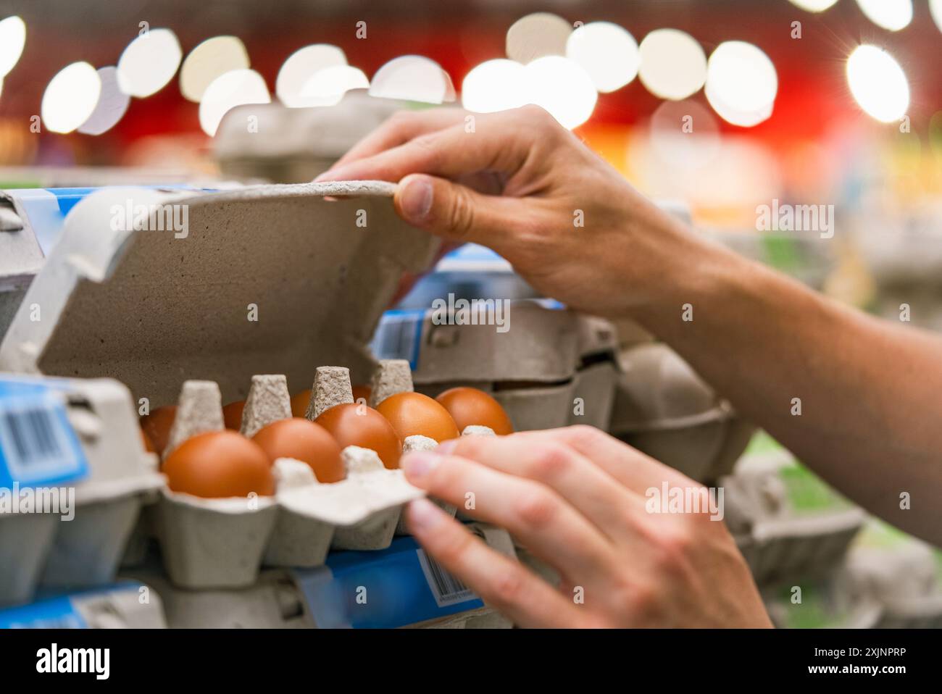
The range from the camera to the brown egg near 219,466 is 23.8 inches.
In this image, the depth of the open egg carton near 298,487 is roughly 24.3 inches.
